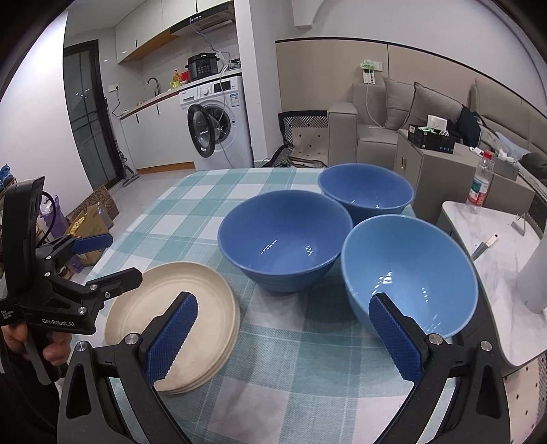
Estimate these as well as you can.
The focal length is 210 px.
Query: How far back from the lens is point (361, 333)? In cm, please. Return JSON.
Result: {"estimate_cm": 22.3}
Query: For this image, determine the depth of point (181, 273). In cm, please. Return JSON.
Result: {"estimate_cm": 29.5}
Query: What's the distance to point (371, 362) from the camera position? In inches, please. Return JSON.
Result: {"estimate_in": 7.6}
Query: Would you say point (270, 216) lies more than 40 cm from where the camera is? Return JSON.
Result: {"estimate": false}
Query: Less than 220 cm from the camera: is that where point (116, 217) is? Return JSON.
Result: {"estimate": true}
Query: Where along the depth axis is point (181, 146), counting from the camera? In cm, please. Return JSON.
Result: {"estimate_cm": 184.5}
